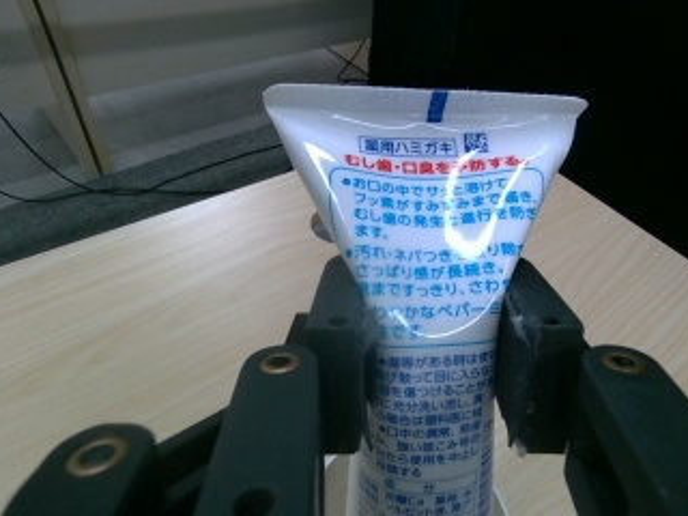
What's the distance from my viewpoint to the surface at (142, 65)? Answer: About 1377 mm
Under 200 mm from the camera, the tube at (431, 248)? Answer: Yes
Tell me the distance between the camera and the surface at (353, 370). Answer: About 76 mm
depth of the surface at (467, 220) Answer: About 84 mm
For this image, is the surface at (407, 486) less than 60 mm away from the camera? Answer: No
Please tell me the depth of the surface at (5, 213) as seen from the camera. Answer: About 1325 mm
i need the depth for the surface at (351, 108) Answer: About 85 mm
